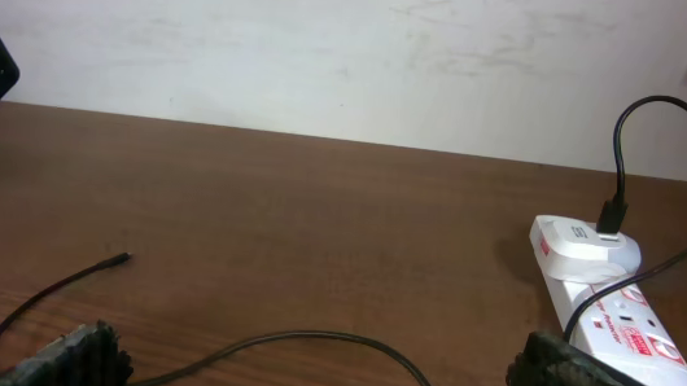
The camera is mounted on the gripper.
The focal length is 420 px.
Check if point (211,382) is closer to camera than point (201,319).
yes
Between point (344,250) and point (626,102), how far is it? [mm] A rough figure will do. Write numbers in words.
four hundred nineteen millimetres
Is point (626,102) out past 250 millimetres from the camera?
yes
Which is nearer to us in this shot, point (344,250) or point (663,205)?
point (344,250)
Can you tell how far point (586,308) is from the camera? [mm] A rough figure will do. Write numbers in words.
three hundred sixteen millimetres
How far off is point (625,9) from whoever took this picture? [mm] A rough figure will do. Write numbers in words.
four hundred ninety-four millimetres
distance from point (663,205) to point (211,382)? [mm] A rough figure will do. Write numbers in words.
five hundred forty-five millimetres
